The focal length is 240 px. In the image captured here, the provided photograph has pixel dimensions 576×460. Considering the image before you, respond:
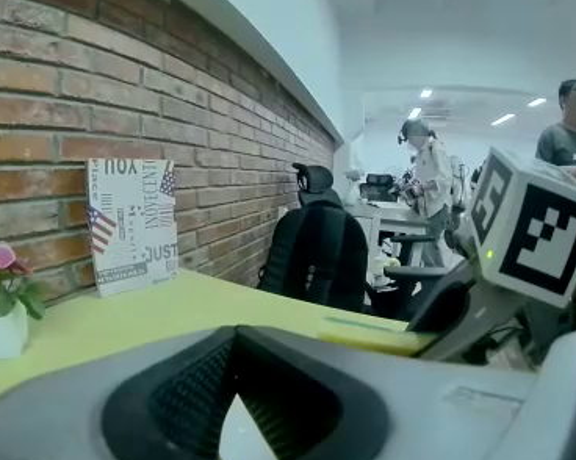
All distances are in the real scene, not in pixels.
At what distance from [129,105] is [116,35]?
15.6cm

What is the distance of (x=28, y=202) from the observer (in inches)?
8.75

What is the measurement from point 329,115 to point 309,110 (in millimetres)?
289

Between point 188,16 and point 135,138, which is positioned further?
point 188,16

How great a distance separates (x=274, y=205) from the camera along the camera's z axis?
1.176 metres

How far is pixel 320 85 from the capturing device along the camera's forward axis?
1.346m

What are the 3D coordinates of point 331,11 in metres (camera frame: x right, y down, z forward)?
(0.534, -2.050, 1.792)

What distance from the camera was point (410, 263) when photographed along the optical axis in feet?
4.601

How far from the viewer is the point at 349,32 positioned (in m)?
2.406

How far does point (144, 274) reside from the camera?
40.0 centimetres

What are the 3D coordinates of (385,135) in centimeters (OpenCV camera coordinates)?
(208.5, -190.8, 472.1)

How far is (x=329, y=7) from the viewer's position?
1.712m

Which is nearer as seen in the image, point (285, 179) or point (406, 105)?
point (285, 179)

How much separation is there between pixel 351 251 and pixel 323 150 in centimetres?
170.7

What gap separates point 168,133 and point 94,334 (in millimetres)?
457

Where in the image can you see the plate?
(254, 443)

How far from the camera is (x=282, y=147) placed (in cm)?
120.5

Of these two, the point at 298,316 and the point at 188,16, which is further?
the point at 188,16
